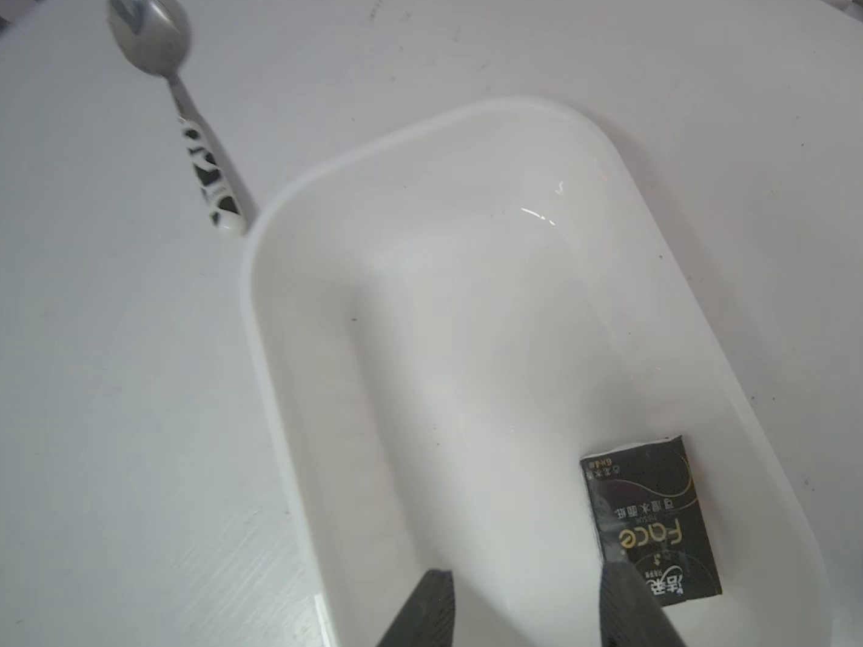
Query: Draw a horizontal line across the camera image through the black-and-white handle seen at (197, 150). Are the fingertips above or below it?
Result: below
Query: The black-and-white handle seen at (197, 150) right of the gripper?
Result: no
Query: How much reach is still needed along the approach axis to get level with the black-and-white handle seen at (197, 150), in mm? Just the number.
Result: 215
